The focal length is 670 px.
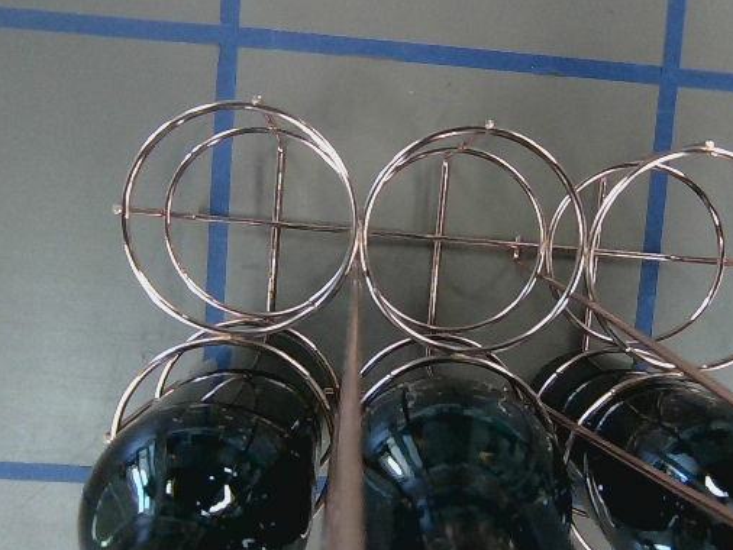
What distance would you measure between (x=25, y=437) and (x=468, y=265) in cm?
25.7

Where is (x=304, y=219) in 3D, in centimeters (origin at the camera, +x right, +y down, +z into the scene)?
(-3.3, -3.0, 36.1)

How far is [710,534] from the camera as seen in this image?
205mm

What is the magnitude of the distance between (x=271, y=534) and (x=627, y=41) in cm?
30.6

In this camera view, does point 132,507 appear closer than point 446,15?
Yes

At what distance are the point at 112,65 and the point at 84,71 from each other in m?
0.014

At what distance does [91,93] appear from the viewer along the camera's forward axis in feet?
1.173

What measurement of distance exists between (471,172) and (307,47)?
108 millimetres

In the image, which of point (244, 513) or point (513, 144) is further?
point (513, 144)

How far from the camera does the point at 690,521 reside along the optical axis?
0.214 metres

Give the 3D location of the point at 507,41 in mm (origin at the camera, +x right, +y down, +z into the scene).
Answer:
(75, -124, 354)

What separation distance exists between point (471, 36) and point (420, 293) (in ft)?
0.454

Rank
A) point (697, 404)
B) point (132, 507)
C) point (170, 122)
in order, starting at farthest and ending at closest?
1. point (170, 122)
2. point (697, 404)
3. point (132, 507)

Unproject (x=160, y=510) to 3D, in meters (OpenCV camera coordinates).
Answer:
(-0.056, 0.064, 0.184)

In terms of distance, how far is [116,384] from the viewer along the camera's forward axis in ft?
1.211

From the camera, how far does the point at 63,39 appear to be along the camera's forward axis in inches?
14.00

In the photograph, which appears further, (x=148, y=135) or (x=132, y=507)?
(x=148, y=135)

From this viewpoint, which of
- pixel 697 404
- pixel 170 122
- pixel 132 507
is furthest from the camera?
pixel 170 122

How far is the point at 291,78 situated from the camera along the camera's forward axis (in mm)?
356

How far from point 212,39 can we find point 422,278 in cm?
16.5

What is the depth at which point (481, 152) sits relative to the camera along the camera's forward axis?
354mm

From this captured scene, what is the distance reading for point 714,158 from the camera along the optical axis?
35.8cm

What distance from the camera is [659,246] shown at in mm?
364
